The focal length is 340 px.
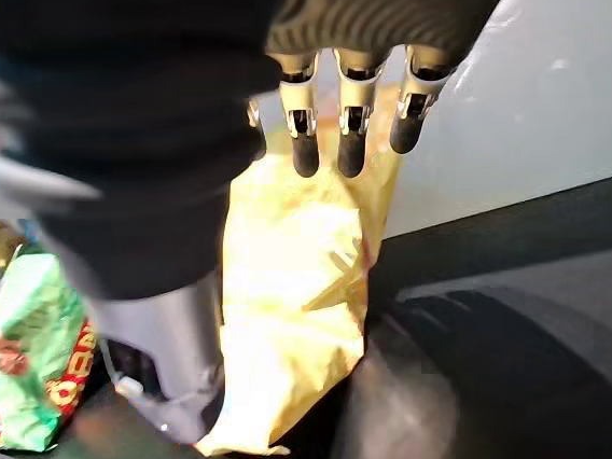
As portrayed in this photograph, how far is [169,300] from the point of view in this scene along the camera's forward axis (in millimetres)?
67

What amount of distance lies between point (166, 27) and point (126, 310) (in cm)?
5.1

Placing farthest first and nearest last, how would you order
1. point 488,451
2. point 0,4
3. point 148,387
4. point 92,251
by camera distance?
point 488,451, point 148,387, point 92,251, point 0,4

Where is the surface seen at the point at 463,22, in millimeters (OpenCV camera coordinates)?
(33, -44, 73)

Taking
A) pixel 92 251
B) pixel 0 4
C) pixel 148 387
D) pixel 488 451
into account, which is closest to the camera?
pixel 0 4

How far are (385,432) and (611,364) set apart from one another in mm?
88

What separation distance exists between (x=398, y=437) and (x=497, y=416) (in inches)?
1.54

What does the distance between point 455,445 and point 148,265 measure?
0.13 m

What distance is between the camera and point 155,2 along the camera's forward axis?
41 mm

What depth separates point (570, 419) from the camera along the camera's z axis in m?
0.12

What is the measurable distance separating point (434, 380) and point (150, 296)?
135 millimetres

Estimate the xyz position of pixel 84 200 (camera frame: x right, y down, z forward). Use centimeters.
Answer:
(-3.3, -0.4, 5.0)

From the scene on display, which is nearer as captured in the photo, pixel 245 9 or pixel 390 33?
pixel 245 9

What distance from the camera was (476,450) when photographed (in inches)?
4.83

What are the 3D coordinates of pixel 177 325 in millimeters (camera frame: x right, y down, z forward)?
(-27, 20, 71)

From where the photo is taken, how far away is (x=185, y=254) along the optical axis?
64 millimetres

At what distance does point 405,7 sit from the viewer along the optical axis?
0.214 ft

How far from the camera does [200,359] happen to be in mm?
79

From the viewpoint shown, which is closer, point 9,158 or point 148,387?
point 9,158

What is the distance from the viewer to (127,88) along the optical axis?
0.04 metres

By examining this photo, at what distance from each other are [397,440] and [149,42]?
15.7cm

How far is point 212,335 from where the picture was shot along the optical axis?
0.08m

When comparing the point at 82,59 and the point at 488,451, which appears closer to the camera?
the point at 82,59
